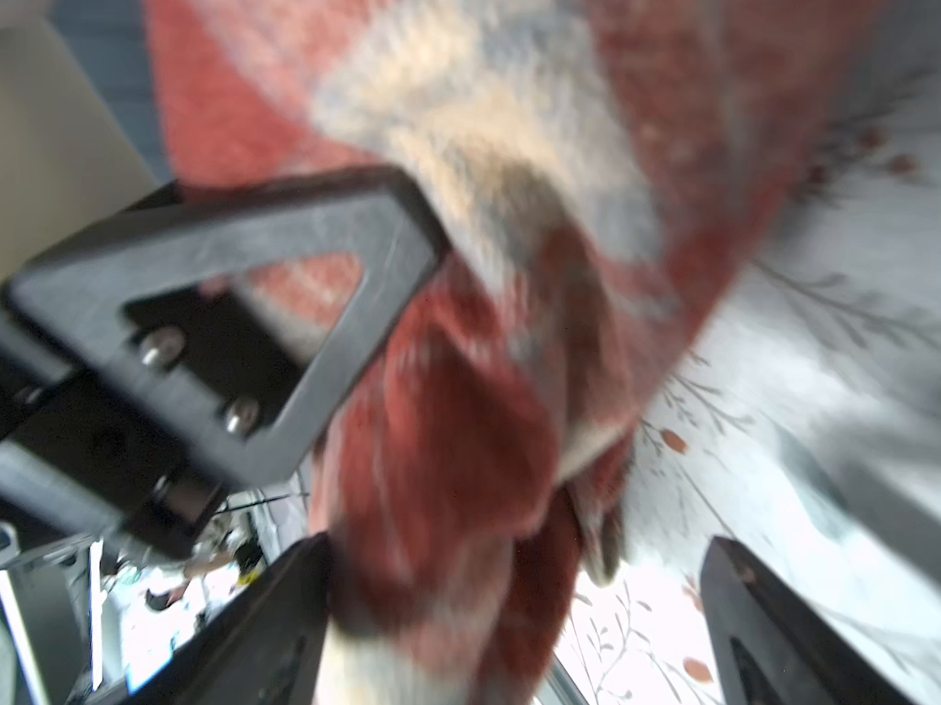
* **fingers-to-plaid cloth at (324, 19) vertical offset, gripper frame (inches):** up by 3.6
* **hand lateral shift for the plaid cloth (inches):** left by 1.0
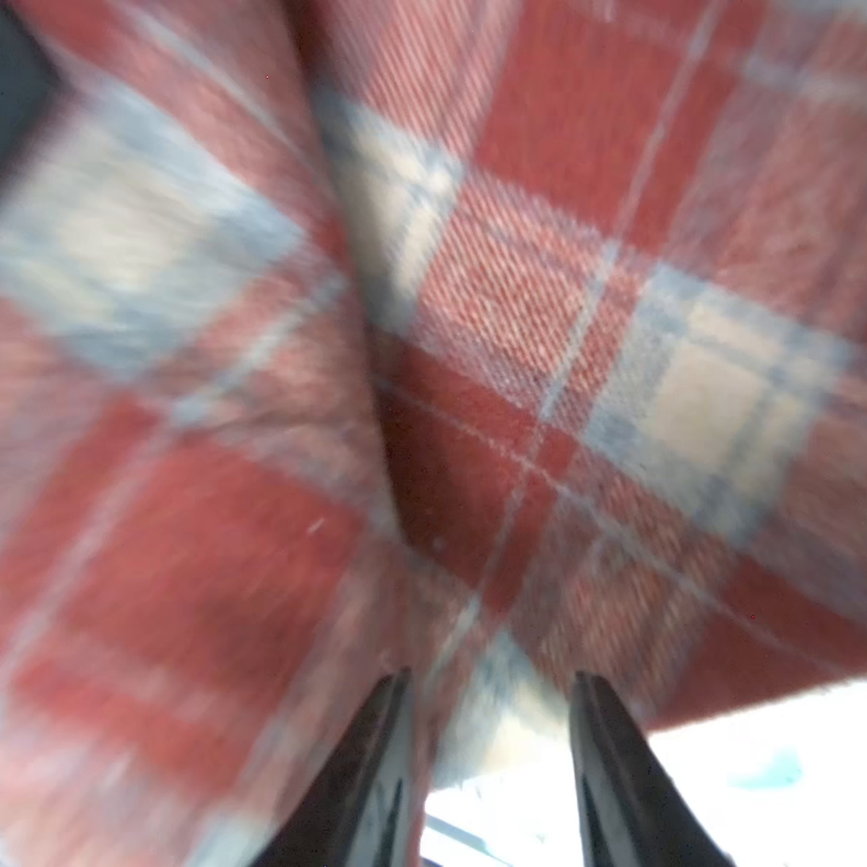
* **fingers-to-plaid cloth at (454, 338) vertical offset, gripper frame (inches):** up by 2.0
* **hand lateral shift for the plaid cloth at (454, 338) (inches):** left by 0.5
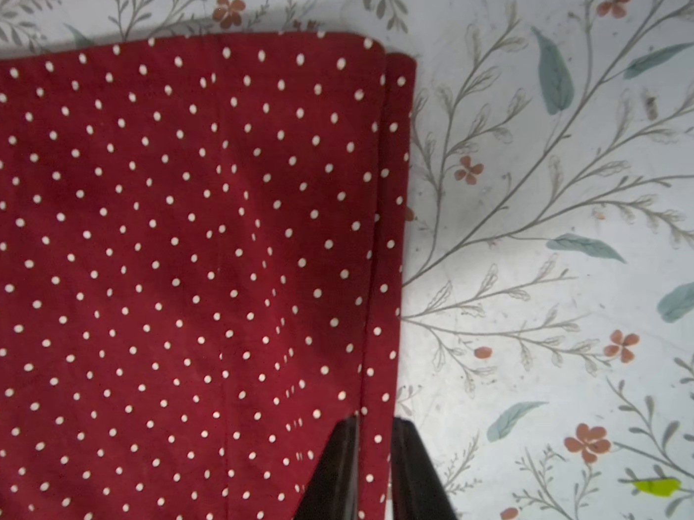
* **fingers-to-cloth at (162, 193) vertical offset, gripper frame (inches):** up by 1.5
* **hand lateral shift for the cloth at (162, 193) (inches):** left by 4.3
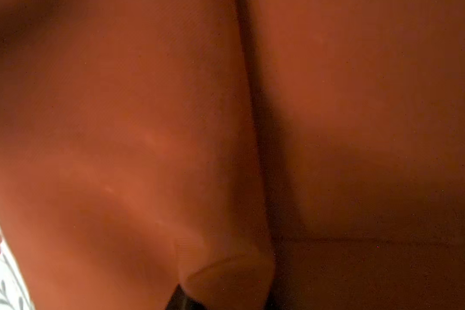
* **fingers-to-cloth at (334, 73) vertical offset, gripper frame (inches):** up by 2.6
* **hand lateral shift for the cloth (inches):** right by 1.1
